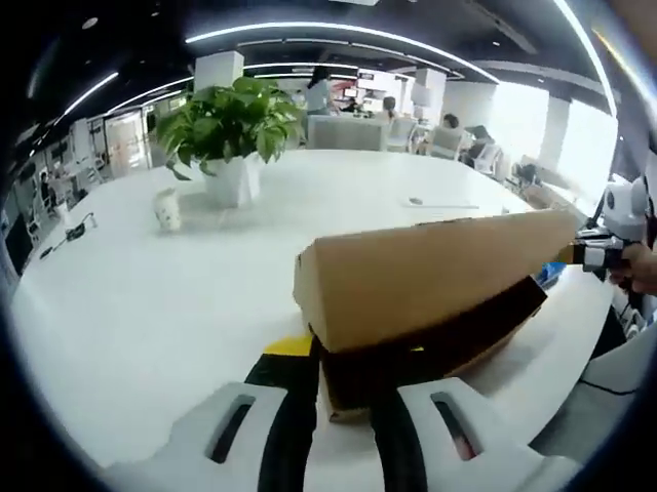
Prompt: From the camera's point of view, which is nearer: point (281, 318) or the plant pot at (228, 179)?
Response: point (281, 318)

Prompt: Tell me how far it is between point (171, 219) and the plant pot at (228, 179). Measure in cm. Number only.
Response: 16.1

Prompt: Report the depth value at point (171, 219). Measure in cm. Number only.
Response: 37.5

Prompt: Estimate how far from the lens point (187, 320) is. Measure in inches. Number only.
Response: 9.0

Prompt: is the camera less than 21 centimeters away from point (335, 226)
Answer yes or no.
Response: No

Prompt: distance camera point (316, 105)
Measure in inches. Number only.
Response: 91.1

